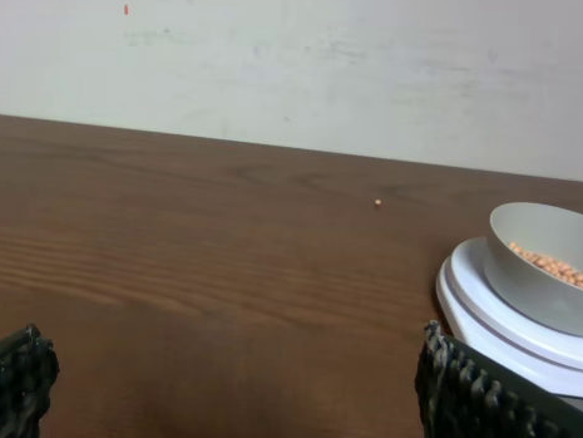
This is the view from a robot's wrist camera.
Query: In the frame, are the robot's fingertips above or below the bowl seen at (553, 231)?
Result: Below.
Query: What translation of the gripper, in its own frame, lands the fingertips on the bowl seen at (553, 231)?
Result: Right by 0.267 meters; down by 0.093 meters; forward by 0.231 meters.
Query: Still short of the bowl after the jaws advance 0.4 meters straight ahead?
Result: Nope.
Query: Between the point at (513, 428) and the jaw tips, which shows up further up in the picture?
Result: The jaw tips.
